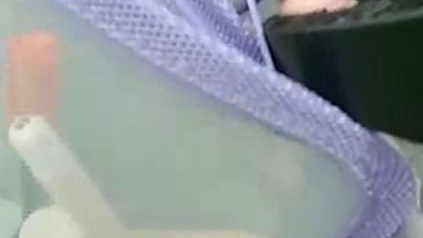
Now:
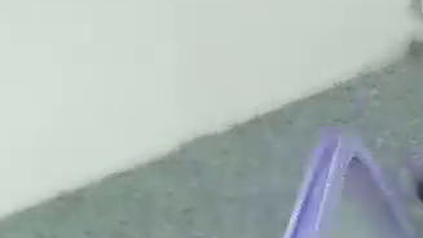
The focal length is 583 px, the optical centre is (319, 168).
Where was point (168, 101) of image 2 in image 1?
out of view
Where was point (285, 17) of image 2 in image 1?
out of view
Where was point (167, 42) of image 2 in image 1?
out of view
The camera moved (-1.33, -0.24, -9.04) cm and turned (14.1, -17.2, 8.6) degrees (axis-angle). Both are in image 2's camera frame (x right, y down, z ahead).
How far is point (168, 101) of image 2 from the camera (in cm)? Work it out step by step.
Match in image 1: out of view, so can't triangulate
Depth by eye ≈ 60.2 cm
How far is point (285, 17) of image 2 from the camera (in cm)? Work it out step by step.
Match in image 1: out of view, so can't triangulate
Depth by eye ≈ 66.4 cm
